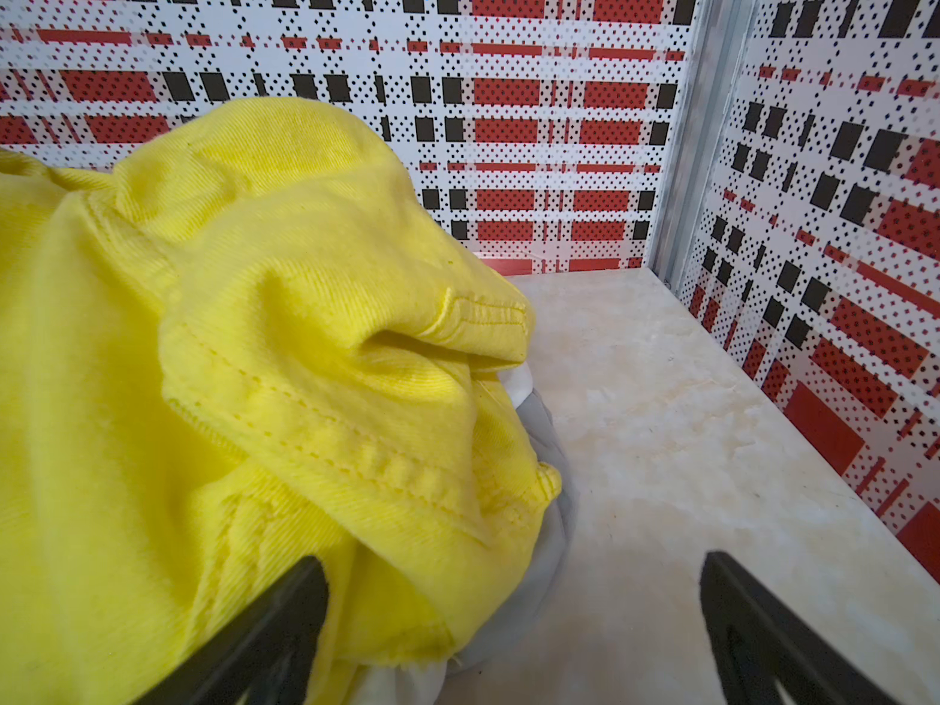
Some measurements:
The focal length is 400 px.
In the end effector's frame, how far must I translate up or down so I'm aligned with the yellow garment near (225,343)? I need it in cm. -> Up 5.0 centimetres
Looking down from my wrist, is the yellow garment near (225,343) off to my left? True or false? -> True
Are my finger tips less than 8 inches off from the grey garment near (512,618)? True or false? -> True
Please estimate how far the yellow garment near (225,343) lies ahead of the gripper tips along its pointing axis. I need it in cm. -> 1.8 centimetres
